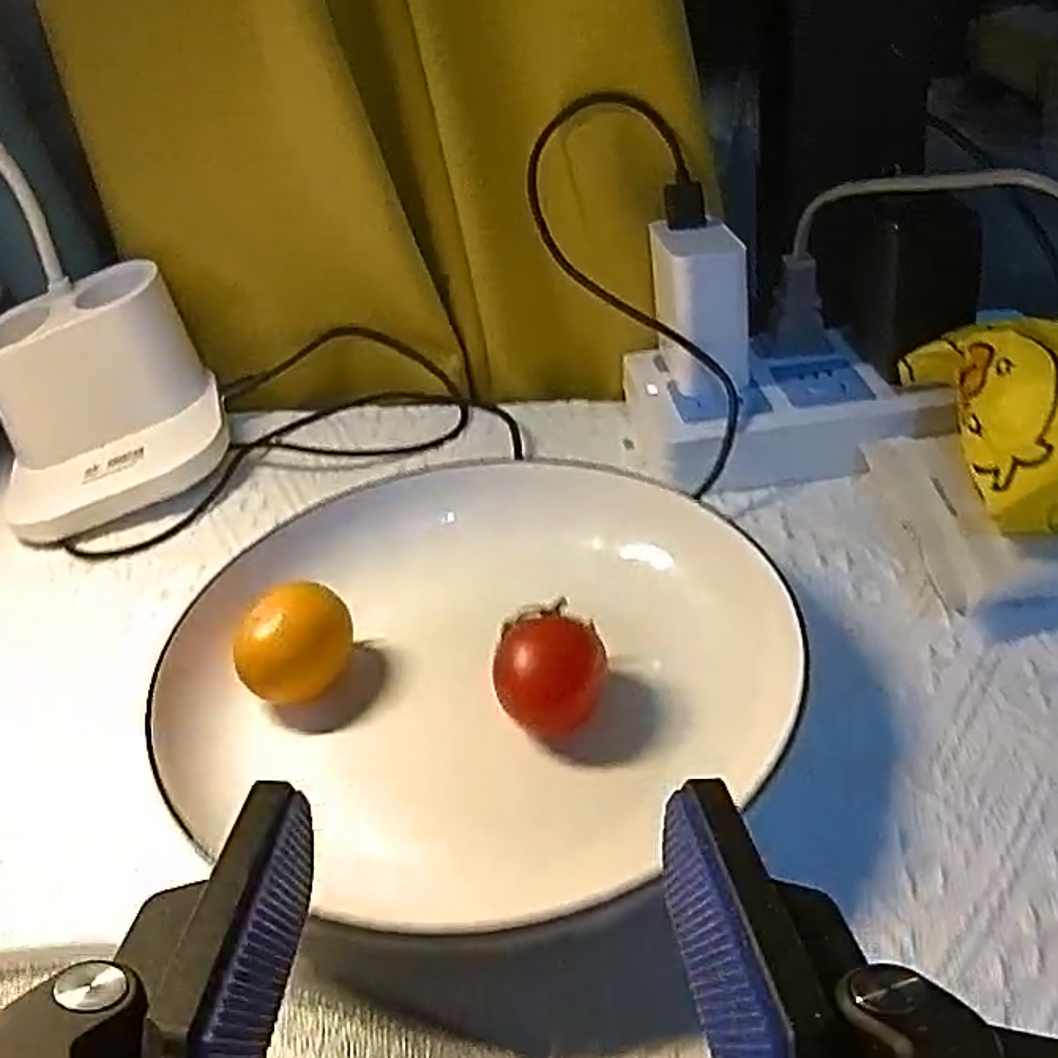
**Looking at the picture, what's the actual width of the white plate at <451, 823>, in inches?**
6.8 inches.

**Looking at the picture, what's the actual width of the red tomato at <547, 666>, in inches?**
1.2 inches.

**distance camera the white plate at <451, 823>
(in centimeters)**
24.0 centimeters.

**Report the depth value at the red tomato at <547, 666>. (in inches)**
9.8 inches.

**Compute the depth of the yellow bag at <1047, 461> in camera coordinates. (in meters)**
0.260 meters.

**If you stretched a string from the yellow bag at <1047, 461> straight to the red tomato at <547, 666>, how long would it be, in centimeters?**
16.5 centimeters.

